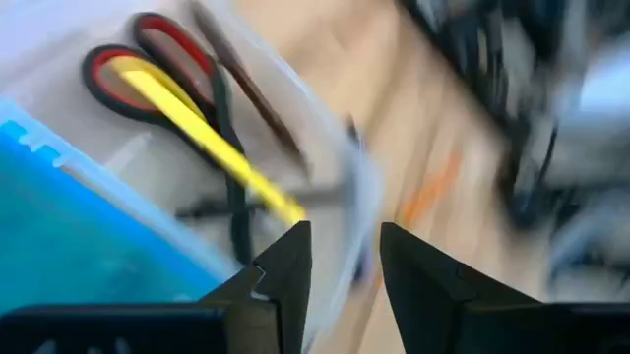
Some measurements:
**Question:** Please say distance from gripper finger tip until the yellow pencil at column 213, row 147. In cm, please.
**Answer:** 10.5 centimeters

